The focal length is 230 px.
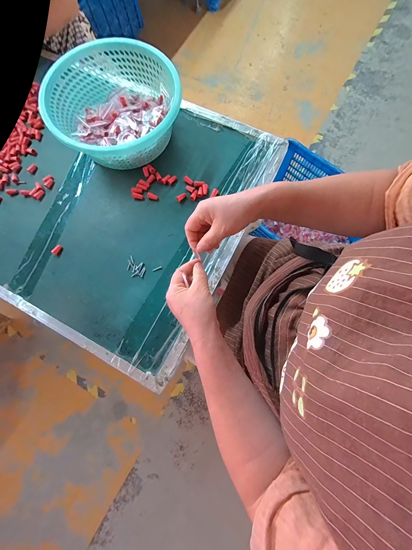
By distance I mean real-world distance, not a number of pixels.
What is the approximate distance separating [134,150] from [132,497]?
1421 millimetres

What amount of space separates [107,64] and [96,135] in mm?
165

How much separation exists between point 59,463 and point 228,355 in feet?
4.307

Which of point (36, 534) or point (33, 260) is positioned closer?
point (33, 260)

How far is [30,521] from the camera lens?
1.046 m

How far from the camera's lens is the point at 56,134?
1.412 feet

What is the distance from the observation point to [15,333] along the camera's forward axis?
122.0 cm

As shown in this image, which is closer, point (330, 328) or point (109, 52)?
point (330, 328)

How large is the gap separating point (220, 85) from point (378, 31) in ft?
3.965

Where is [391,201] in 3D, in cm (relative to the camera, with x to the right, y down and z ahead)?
(23.0, -9.1, 27.9)

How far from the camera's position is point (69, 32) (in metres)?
0.707

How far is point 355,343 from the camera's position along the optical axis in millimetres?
179

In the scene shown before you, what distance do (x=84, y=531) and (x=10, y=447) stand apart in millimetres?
535

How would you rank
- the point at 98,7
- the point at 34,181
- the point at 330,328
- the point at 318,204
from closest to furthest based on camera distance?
the point at 330,328
the point at 318,204
the point at 34,181
the point at 98,7

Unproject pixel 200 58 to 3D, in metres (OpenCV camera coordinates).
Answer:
(-0.038, -1.435, 1.493)

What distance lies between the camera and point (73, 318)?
1.532 ft

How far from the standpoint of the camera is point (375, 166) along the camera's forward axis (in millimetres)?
1437

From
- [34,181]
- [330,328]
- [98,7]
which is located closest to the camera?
[330,328]

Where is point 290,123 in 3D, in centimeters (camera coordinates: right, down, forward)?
(53.1, -95.7, 142.0)

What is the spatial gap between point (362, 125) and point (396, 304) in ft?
5.890

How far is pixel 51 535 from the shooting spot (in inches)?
41.98

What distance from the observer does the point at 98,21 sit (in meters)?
1.404
